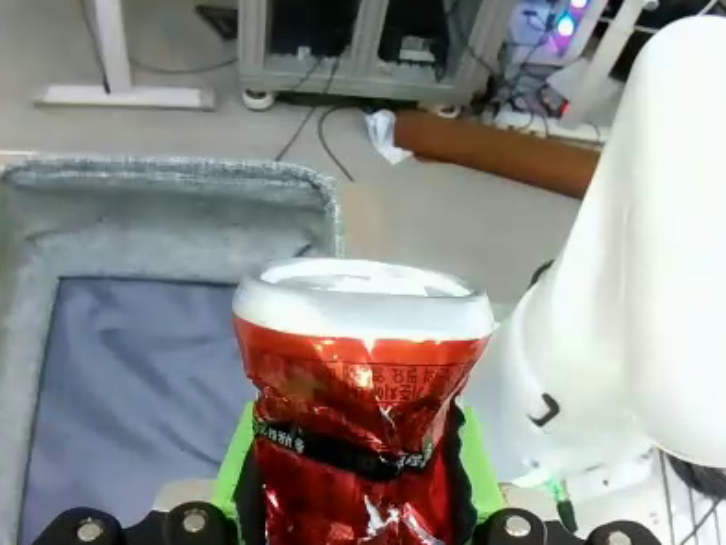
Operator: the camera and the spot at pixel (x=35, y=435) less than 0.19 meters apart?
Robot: no
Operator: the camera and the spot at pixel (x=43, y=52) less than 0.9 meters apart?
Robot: no
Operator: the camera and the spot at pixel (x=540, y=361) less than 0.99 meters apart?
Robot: yes
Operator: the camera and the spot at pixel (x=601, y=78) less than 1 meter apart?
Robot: no
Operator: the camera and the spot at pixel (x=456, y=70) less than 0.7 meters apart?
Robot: no
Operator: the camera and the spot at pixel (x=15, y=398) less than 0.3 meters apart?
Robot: no
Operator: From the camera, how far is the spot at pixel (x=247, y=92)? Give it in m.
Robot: 1.64 meters
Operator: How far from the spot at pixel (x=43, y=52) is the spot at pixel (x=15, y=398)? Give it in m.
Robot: 1.54 meters
